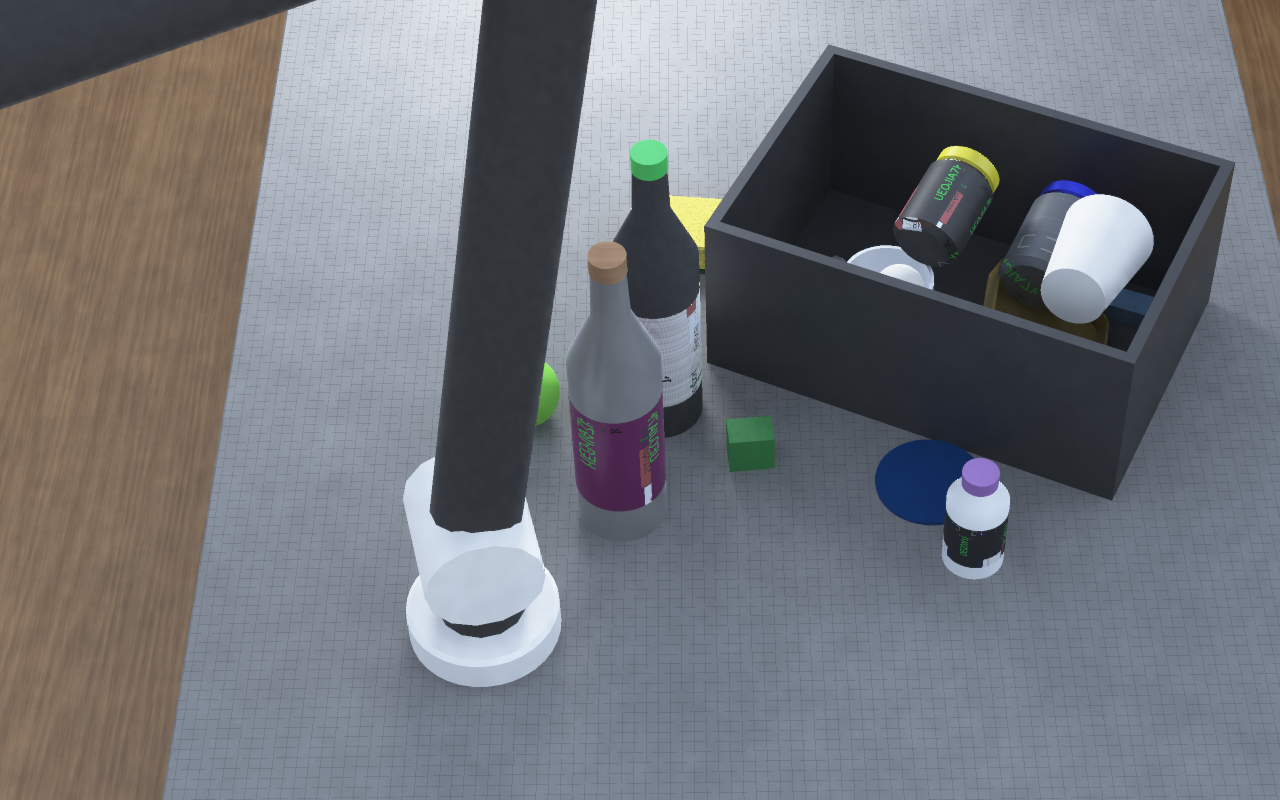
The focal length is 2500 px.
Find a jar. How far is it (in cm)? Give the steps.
Location: (946, 206)
Endpoints: (914, 259), (978, 153)
Apparent span = √((978 − 914)² + (259 − 153)²) = 124 px
Actual span ≈ 10.6 cm
Depth = focal length × actual span ÷ apparent span = 2500 × 10.6 ÷ 124 = 213.7 cm
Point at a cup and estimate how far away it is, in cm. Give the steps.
Location: (1095, 257)
Endpoints: (1047, 307), (1132, 205)
Apparent span = √((1132 − 1047)² + (307 − 205)²) = 133 px
Actual span ≈ 11.4 cm
Depth = focal length × actual span ÷ apparent span = 2500 × 11.4 ÷ 133 = 214.3 cm
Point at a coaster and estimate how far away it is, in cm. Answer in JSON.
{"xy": [919, 479], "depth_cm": 213.5}
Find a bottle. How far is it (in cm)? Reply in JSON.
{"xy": [664, 284], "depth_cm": 204.3}
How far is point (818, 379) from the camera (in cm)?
218.4
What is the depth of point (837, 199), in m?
2.372
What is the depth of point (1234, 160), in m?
2.393
